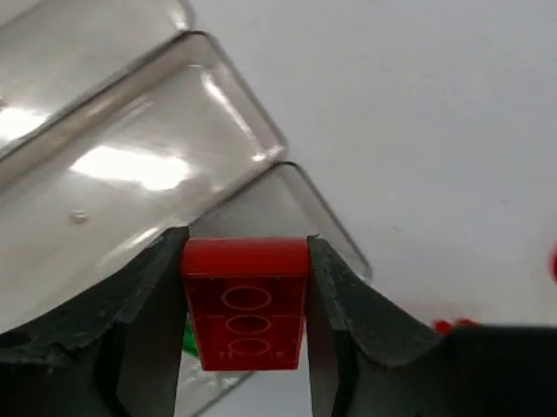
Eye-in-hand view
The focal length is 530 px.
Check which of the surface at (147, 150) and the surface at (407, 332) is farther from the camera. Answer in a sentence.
The surface at (147, 150) is the more distant one.
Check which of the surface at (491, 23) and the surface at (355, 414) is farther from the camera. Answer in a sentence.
The surface at (491, 23) is the more distant one.
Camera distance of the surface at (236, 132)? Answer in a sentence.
The camera is 32.3 centimeters from the surface at (236, 132).
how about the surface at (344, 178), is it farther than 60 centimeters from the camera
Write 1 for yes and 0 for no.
0
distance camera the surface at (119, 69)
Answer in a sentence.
It's roughly 31.0 centimeters from the lens.
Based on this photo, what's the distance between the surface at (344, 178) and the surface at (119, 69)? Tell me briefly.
15.2 centimeters
